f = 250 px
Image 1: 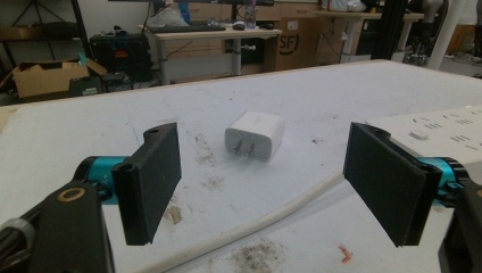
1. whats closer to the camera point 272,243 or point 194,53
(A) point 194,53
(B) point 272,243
B
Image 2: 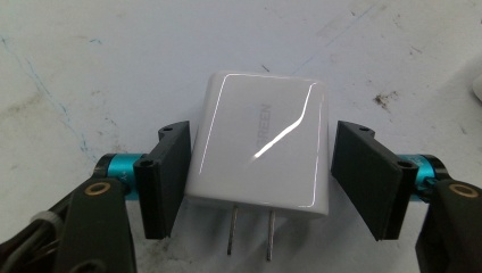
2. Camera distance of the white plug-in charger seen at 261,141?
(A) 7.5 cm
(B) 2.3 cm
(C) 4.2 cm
A
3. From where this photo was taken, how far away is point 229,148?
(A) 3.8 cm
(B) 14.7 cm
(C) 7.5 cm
C
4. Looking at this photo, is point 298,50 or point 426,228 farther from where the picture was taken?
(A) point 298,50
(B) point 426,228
A
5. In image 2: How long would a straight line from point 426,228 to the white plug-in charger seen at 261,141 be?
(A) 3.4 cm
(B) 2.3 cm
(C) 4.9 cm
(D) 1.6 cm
C
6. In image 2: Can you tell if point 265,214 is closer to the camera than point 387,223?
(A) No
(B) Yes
A
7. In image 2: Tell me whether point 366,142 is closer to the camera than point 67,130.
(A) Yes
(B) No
A
